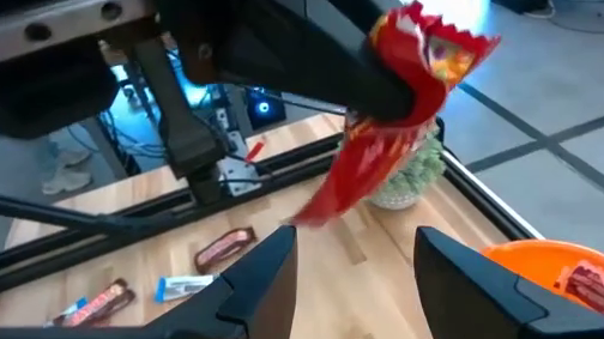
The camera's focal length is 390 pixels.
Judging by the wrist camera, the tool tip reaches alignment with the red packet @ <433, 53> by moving up.
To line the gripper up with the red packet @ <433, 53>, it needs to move 0.7 inches right.
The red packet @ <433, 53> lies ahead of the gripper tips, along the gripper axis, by 0.4 inches.
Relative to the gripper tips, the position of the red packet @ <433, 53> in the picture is higher.
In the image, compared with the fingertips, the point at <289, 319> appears lower.
